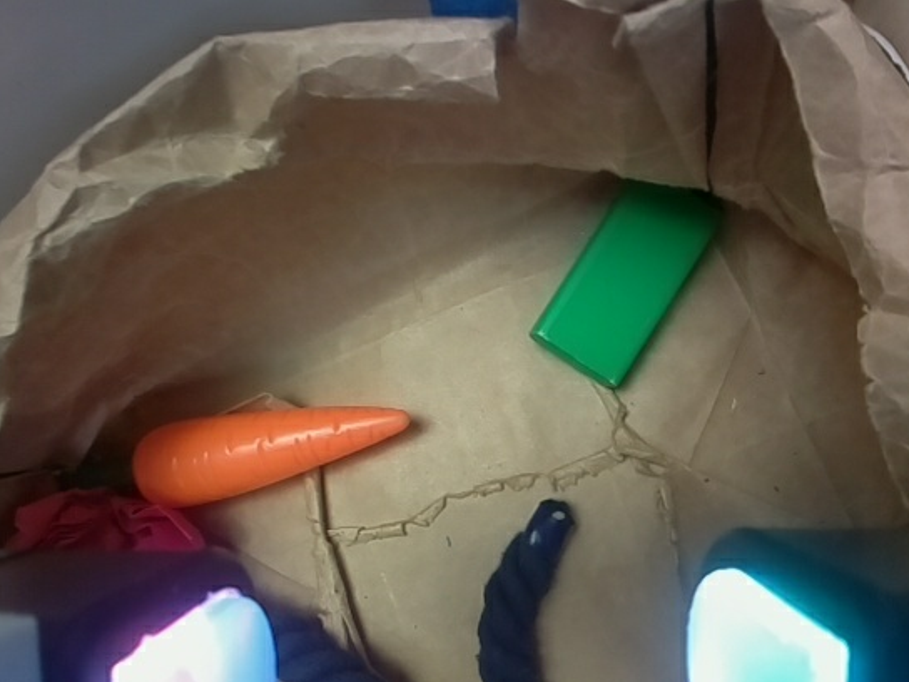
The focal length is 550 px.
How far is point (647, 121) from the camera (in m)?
0.103
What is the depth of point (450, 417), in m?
0.184
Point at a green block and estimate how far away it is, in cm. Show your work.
Position in the image: (625, 281)
Endpoints: (586, 246), (674, 301)
Apparent size = √((674 − 586)² + (301 − 246)²) = 104 px
Actual size ≈ 3.0 cm
Depth = focal length × actual size / apparent size = 550 × 3.0 / 104 = 15.9 cm
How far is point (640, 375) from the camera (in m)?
0.173
